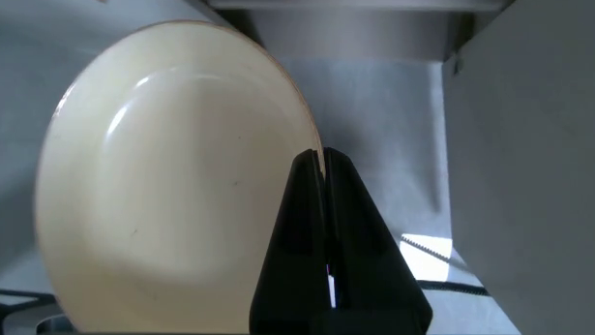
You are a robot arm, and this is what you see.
| 3D distance between the surface at (127, 54) and the surface at (467, 197) (cm) | 55.1 |
| the surface at (127, 54) depth (cm) | 17.4 |
| the surface at (284, 161) distance from lens (cm) | 17.3 |
| the surface at (467, 197) behind the surface at (486, 38) (depth) (cm) | 16.1 |
| the surface at (93, 187) distance from lens (cm) | 18.5 |
| straight-line distance the surface at (129, 270) to the surface at (93, 187) (cm) | 5.3 |
| distance from camera to the surface at (290, 124) (cm) | 16.8 |
